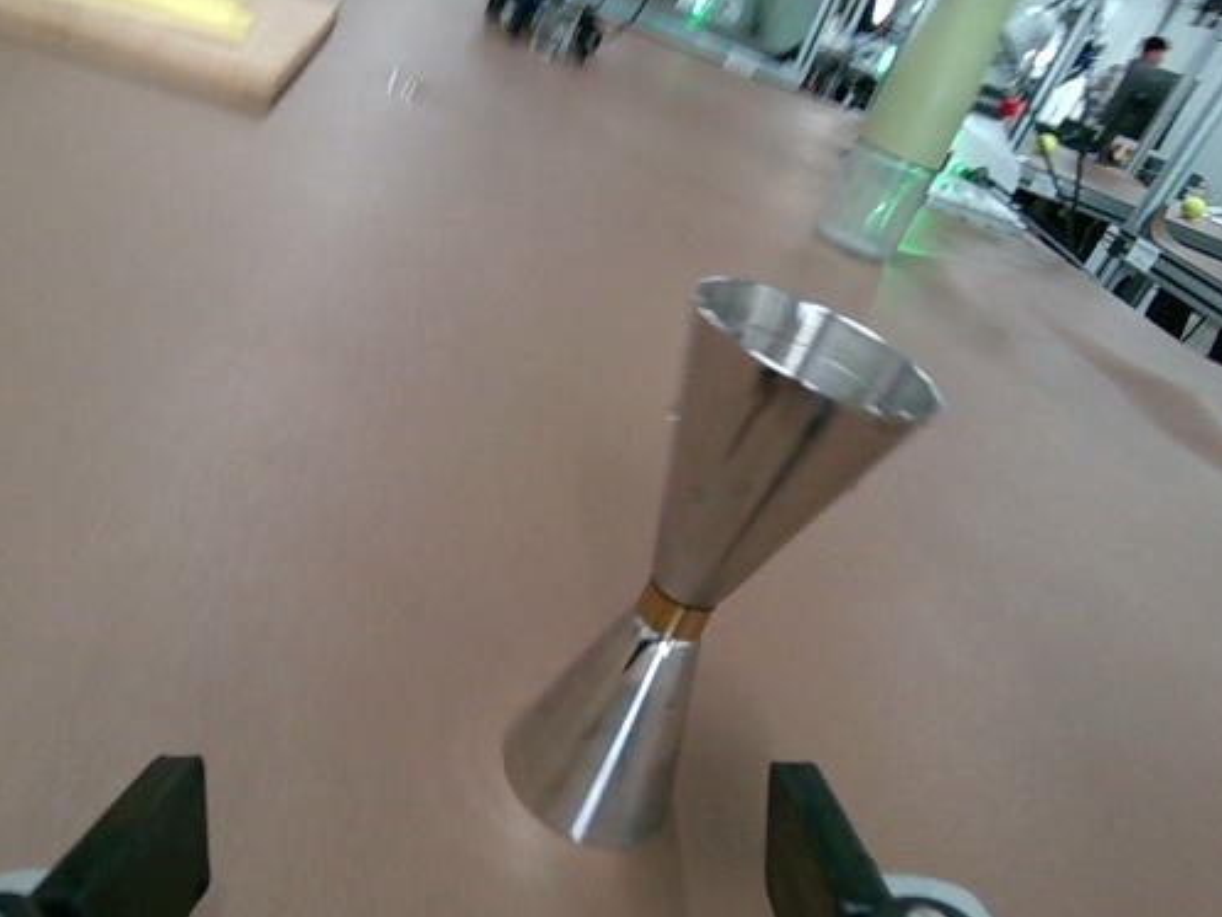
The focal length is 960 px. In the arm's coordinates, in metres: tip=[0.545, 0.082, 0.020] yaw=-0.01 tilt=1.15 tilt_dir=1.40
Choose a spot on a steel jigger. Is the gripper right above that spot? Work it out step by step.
Steel jigger: at (729, 529)
Going straight down, the gripper lands at: (441, 887)
Gap right in the picture: about 0.031 m
Gap up in the picture: about 0.027 m
Picture right, in the arm's axes = (cos(yaw), sin(yaw)) = (cos(-0.01), sin(-0.01)) = (1.000, -0.010)
Picture up, in the arm's axes = (-sin(yaw), cos(yaw)) = (0.010, 1.000)
Move = gap right * picture right + gap up * picture up = 0.031 * (1.000, -0.010) + 0.027 * (0.010, 1.000) = (0.031, 0.027) m
New position = tip + move = (0.545, 0.082) + (0.031, 0.027) = (0.576, 0.109) m
Distance to move = sqrt(0.031^2 + 0.027^2) = 0.041 m
Lined up (within 0.02 m)? 0.041 >= 0.02, so no
